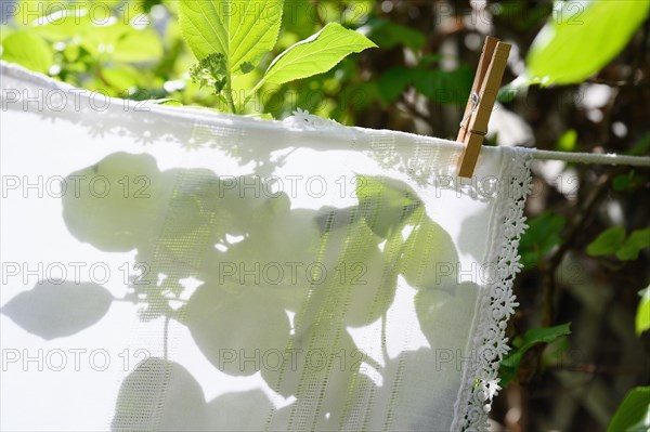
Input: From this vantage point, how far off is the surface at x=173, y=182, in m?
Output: 0.522 meters
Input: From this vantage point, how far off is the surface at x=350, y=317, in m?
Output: 0.545 meters
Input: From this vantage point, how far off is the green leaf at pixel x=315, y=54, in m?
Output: 0.523 meters
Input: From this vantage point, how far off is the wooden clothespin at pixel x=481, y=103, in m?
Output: 0.521 meters
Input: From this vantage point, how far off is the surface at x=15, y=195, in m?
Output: 0.509 meters
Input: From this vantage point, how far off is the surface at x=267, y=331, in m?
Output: 0.532 meters
